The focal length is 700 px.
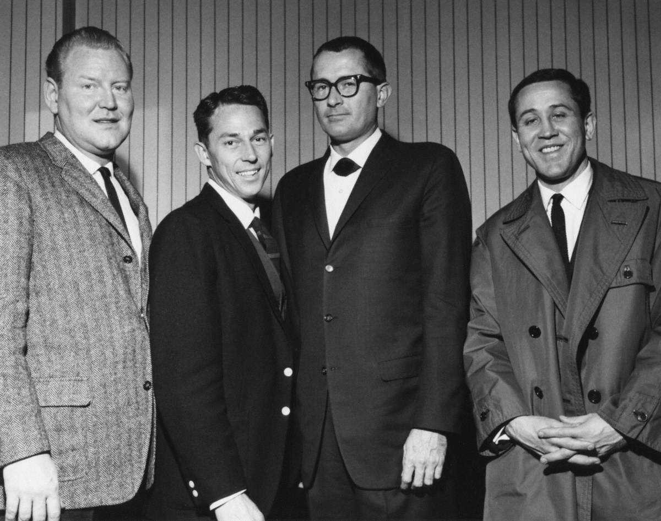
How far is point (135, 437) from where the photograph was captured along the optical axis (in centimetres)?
231

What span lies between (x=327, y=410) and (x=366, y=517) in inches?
16.5

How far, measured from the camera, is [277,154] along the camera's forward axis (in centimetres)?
402

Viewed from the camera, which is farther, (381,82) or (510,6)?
(510,6)

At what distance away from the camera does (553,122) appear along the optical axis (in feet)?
8.95

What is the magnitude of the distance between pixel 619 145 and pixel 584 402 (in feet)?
6.97

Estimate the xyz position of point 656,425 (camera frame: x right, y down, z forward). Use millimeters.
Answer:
(1065, 539, 2295)

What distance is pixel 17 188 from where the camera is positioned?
214 cm

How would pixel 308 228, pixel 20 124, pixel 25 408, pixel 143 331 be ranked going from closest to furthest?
pixel 25 408
pixel 143 331
pixel 308 228
pixel 20 124

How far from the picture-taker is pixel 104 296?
2279mm

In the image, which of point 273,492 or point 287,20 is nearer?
point 273,492

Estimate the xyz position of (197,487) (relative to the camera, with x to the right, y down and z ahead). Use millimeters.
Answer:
(-423, 723, 2234)

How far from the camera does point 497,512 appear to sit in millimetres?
2512

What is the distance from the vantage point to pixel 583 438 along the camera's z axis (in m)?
2.31

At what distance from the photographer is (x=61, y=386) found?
2141 millimetres

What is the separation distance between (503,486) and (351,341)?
29.6 inches

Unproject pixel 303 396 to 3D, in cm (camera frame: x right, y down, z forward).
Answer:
(-10, 51, 264)

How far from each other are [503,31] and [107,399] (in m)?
3.06

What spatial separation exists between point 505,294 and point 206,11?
2.53 m

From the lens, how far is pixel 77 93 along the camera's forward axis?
248 centimetres

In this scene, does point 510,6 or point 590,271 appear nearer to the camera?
point 590,271

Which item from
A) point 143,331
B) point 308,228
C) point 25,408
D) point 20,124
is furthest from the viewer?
point 20,124

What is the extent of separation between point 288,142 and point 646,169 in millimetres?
2051
